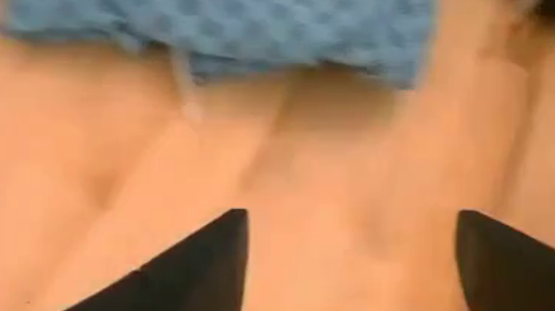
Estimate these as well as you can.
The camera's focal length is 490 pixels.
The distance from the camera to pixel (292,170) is 25 cm.
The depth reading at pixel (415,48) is 24 cm.
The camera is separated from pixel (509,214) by 26 cm.
